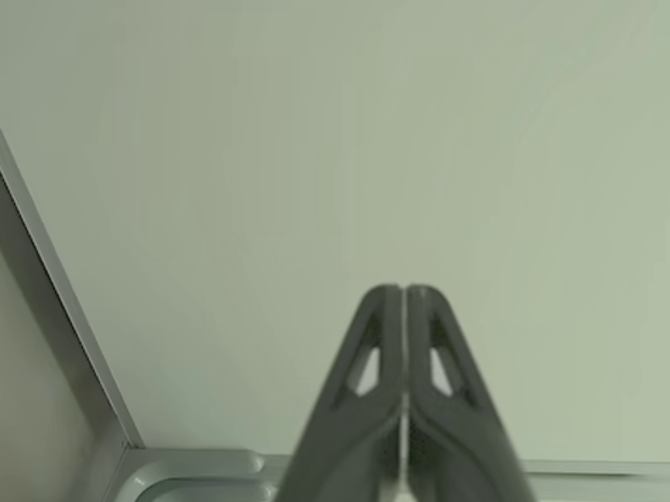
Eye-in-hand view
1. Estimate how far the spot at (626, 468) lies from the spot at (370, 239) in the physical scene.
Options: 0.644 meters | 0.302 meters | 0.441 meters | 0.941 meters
0.441 meters
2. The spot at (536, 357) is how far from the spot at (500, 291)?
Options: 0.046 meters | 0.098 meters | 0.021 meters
0.098 meters
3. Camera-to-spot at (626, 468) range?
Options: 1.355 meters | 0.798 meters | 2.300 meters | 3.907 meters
0.798 meters
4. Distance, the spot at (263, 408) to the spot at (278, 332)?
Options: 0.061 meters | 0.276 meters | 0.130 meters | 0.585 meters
0.130 meters
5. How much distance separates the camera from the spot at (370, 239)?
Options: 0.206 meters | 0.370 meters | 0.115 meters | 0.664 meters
0.664 meters
